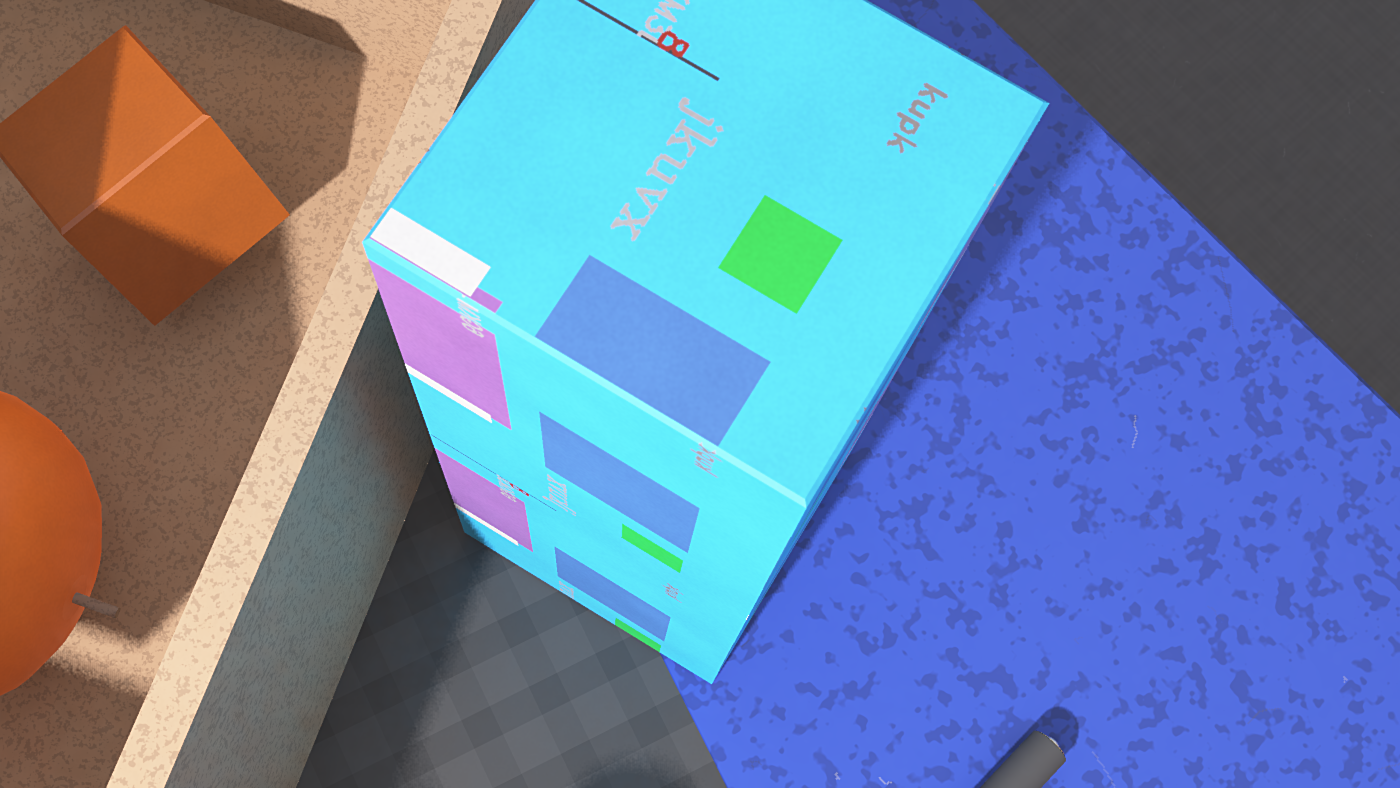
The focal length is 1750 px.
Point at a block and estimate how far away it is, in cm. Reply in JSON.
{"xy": [137, 176], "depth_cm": 39.6}
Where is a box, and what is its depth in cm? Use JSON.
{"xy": [681, 283], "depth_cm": 24.5}
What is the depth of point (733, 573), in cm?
30.1
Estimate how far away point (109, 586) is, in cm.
42.6
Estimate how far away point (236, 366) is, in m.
0.443
